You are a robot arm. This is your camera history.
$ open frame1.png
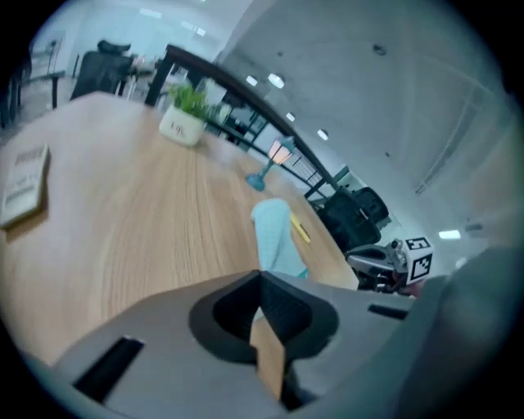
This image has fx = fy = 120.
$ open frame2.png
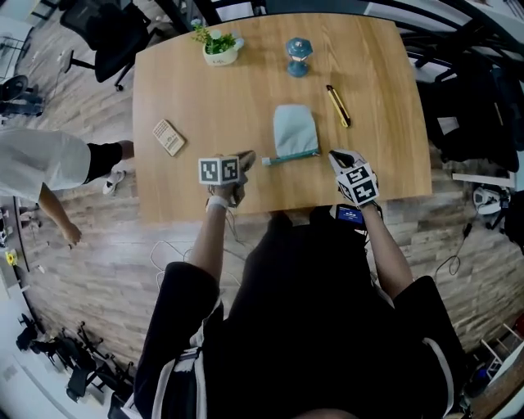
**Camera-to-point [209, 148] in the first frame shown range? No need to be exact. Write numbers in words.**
Thirty-nine centimetres

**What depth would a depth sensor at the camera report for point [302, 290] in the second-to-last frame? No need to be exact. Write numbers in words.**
Six centimetres

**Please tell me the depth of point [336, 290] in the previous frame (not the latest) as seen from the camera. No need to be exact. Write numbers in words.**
Five centimetres

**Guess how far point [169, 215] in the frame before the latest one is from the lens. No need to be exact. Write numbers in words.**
Sixteen centimetres

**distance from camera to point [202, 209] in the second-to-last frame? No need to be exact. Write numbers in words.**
Twenty-one centimetres

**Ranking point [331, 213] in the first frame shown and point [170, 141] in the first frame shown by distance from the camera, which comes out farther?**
Point [331, 213] in the first frame shown

